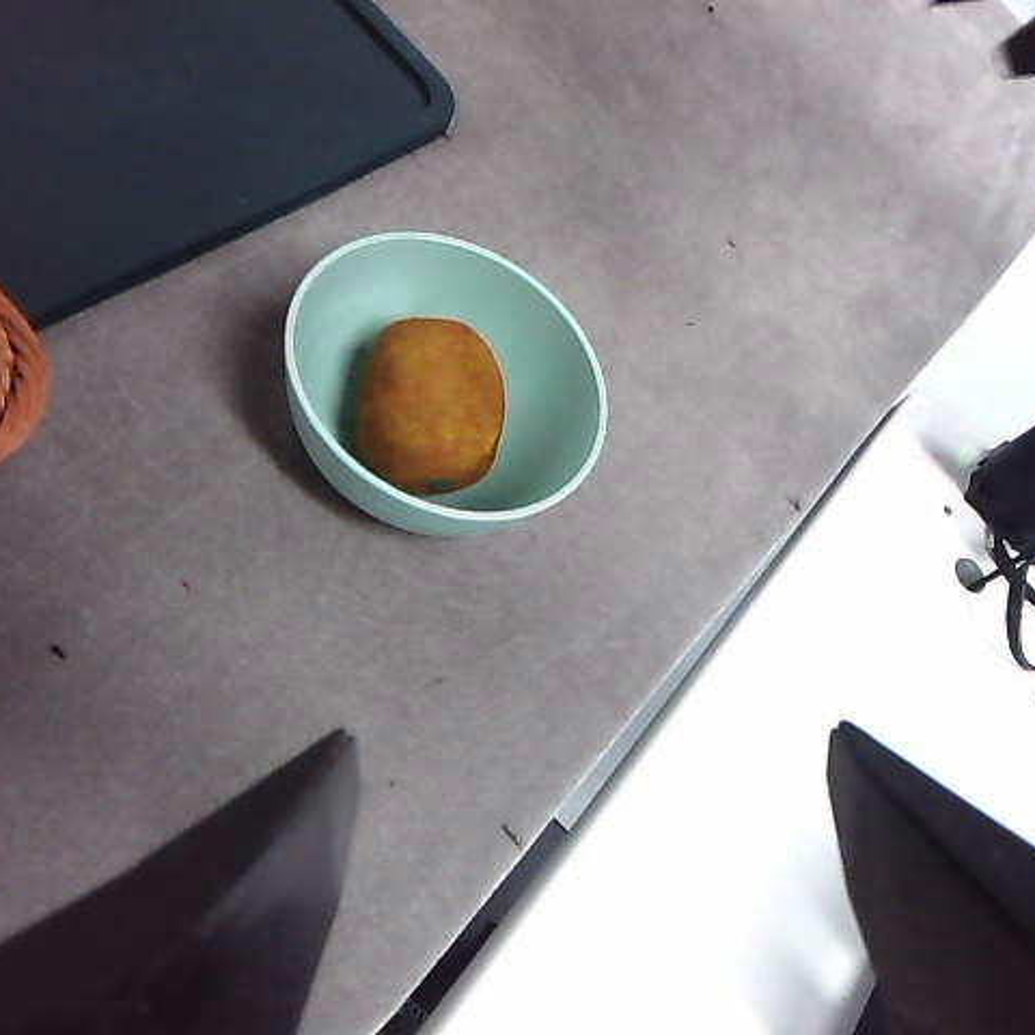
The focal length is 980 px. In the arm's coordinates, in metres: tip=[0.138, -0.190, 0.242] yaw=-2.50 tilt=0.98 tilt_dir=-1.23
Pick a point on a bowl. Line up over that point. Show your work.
Bowl: at (387, 279)
Spot straight below the gripper: (309, 982)
Offset right in the picture ≈ -0.015 m (as if seen from straight overhead; perspective puts the point's pixel right of the landing spot)
Offset up in the picture ≈ 0.239 m
Picture right, in the arm's axes = (cos(yaw), sin(yaw)) = (cos(-2.50), sin(-2.50)) = (-0.801, -0.598)
Picture up, in the arm's axes = (-sin(yaw), cos(yaw)) = (0.598, -0.801)
Move = offset right × picture right + offset up × picture up = -0.015 × (-0.801, -0.598) + 0.239 × (0.598, -0.801) = (0.155, -0.182) m
Target = tip + move = (0.138, -0.190) + (0.155, -0.182) = (0.293, -0.372) m
Distance to move = √(0.155² + (-0.182)²) = 0.239 m
Lined up to begin with (within 0.02 m)? 0.239 ≥ 0.02, so no
